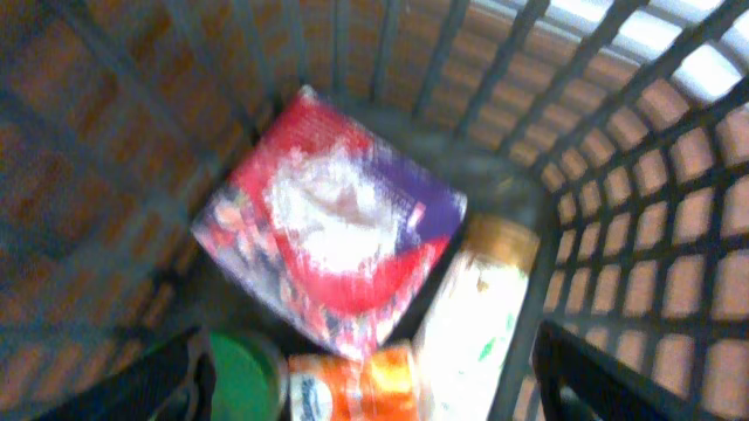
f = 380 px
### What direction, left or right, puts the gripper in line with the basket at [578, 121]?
right

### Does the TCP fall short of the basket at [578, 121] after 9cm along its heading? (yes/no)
yes

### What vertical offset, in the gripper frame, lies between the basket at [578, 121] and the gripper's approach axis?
1.9cm up

